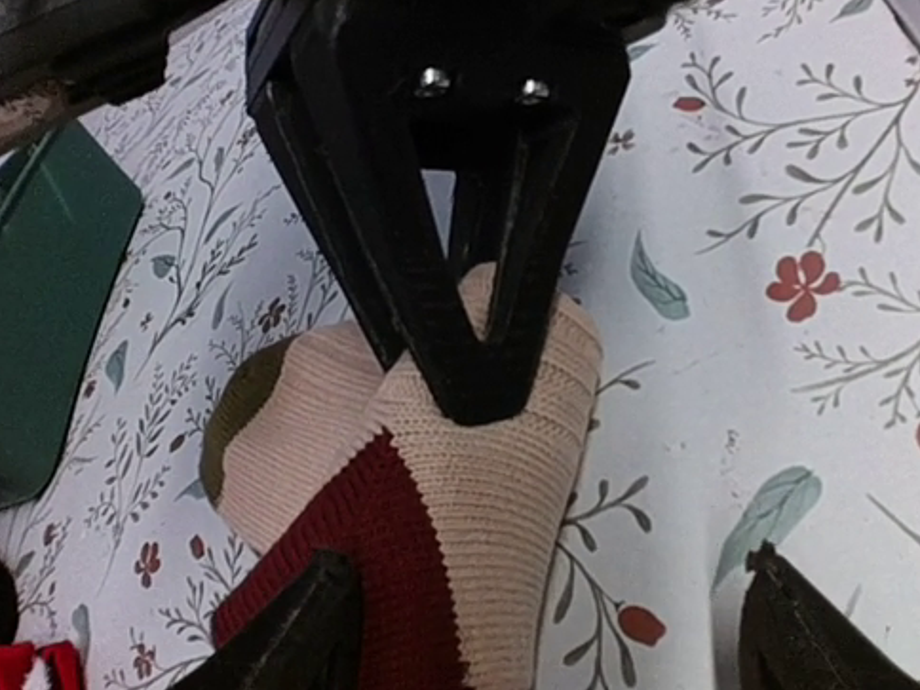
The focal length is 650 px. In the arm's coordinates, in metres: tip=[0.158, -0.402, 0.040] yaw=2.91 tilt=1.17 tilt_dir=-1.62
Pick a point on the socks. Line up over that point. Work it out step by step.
Socks: at (457, 481)
Spot straight below the gripper: (619, 617)
Gap right in the picture ~ -0.016 m
Gap up in the picture ~ 0.020 m
Picture right, in the arm's axes = (cos(yaw), sin(yaw)) = (cos(2.91), sin(2.91)) = (-0.973, 0.230)
Picture up, in the arm's axes = (-sin(yaw), cos(yaw)) = (-0.230, -0.973)
Move = gap right * picture right + gap up * picture up = -0.016 * (-0.973, 0.230) + 0.020 * (-0.230, -0.973) = (0.011, -0.023) m
Target = tip + move = (0.158, -0.402) + (0.011, -0.023) = (0.169, -0.425) m
Length of the move = sqrt(0.011**2 + (-0.023)**2) = 0.025 m
Lined up before the move (within 0.02 m)? 0.025 >= 0.02, so no
